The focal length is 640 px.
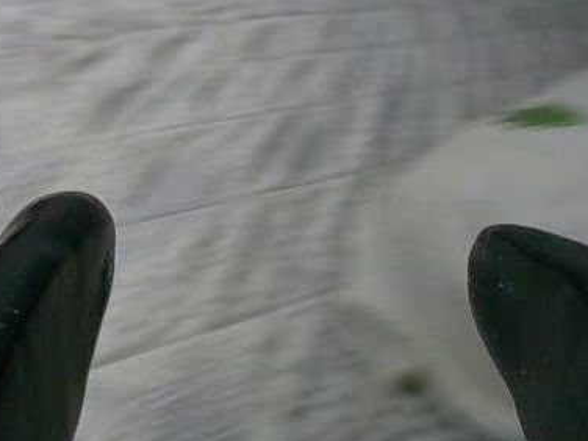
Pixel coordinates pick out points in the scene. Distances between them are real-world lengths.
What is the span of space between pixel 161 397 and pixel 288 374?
69 millimetres

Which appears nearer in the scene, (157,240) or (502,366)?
(502,366)

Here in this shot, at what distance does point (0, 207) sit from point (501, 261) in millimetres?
390

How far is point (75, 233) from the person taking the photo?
8.5cm

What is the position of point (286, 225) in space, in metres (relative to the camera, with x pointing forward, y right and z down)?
(0.442, -0.006, 0.004)

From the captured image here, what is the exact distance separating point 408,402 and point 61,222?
0.292 m

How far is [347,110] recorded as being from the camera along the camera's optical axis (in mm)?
583

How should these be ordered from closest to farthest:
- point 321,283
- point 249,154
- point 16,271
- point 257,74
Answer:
1. point 16,271
2. point 321,283
3. point 249,154
4. point 257,74

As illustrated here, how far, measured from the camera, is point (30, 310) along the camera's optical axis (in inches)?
2.59

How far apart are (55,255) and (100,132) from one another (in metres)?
0.446

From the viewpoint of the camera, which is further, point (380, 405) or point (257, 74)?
point (257, 74)

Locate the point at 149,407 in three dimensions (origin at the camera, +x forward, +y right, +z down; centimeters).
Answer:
(31.8, -7.3, 9.3)

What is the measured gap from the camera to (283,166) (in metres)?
0.498

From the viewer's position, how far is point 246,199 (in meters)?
0.459

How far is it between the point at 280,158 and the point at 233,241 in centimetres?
11.0

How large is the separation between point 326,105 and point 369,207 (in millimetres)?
148

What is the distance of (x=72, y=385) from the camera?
84 millimetres

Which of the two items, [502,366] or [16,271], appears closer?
[16,271]

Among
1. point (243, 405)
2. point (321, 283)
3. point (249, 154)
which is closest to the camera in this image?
point (243, 405)

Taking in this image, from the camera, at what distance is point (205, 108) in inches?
21.58

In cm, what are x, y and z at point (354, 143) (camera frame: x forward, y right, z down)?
(54.1, 4.9, -6.6)

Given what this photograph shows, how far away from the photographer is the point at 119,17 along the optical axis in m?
0.670

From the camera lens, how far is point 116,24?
658 mm
